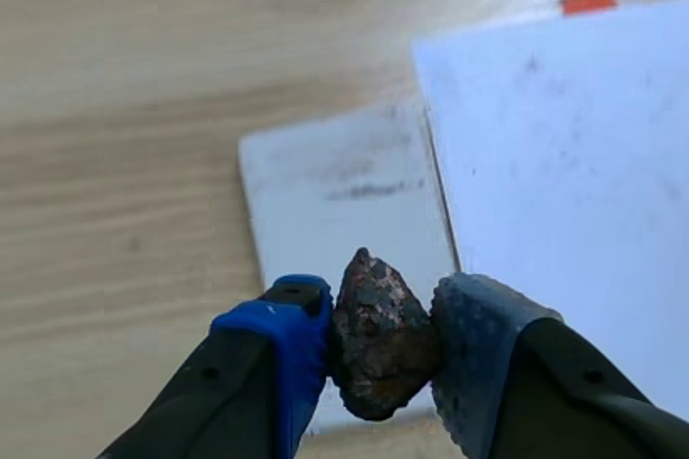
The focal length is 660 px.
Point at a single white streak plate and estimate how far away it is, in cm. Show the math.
Position in the image: (345, 217)
Edge pixels: (253, 237), (439, 199)
Span in the image = √((439 - 253)² + (237 - 199)²) = 190 px
Actual span ≈ 6.1 cm
Distance = focal length × actual span / span in the image = 660 × 6.1 / 190 = 21.2 cm
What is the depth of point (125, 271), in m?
0.222
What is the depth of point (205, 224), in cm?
22.5
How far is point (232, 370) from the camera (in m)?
0.101
